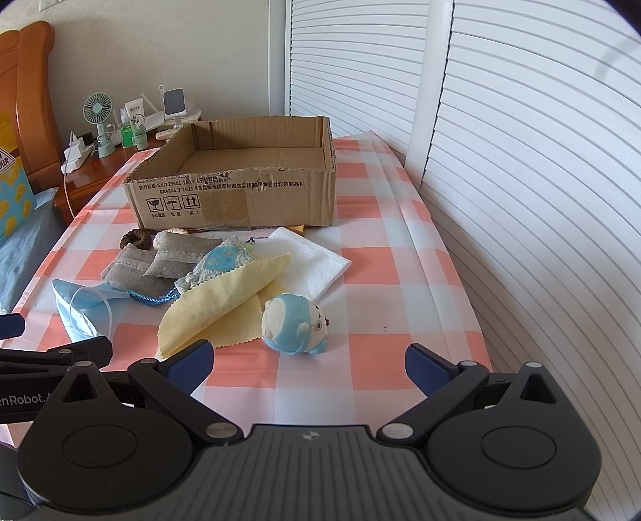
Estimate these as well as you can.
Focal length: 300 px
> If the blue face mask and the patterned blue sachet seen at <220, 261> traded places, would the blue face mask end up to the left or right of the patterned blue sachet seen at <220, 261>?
right
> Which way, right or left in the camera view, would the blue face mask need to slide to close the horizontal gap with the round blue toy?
right
